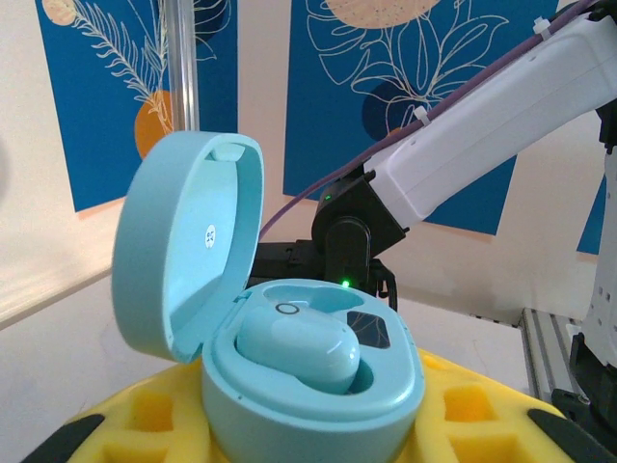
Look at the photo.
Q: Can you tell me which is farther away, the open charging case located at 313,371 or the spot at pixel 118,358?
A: Farther: the spot at pixel 118,358
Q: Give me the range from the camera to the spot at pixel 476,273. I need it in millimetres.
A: Roughly 700 millimetres from the viewpoint.
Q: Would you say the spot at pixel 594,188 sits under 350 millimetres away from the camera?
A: No
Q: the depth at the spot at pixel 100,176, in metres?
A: I'd estimate 0.670 metres.
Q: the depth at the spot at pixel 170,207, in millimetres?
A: It's roughly 58 millimetres from the lens.
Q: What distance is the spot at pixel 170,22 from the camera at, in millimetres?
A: Around 736 millimetres.
